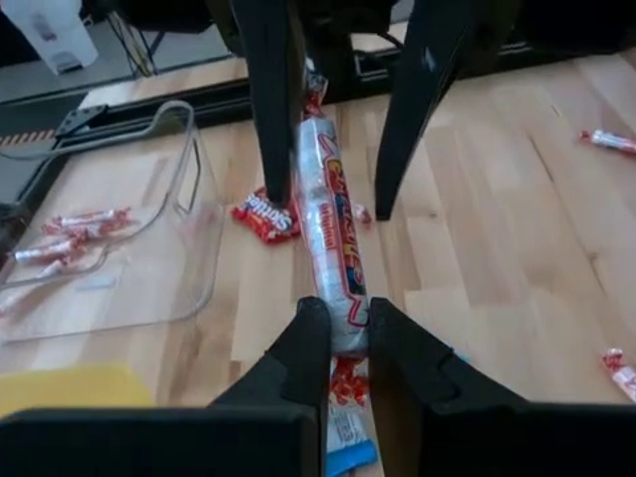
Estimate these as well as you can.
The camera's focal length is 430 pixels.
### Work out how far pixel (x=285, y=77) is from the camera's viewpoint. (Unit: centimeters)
Relative to the camera, pixel (x=285, y=77) sits at a depth of 11.5 cm.

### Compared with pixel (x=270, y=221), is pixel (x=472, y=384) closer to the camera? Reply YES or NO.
YES

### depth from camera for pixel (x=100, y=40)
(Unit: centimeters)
The camera's distance to pixel (x=100, y=40) comes out to 352.6 cm.

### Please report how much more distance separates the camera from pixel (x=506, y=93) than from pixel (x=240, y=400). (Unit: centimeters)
Relative to pixel (x=240, y=400), pixel (x=506, y=93) is further back by 40.0 cm.

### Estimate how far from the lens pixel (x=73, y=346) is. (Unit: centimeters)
Pixel (x=73, y=346) lies at roughly 34.8 cm from the camera.

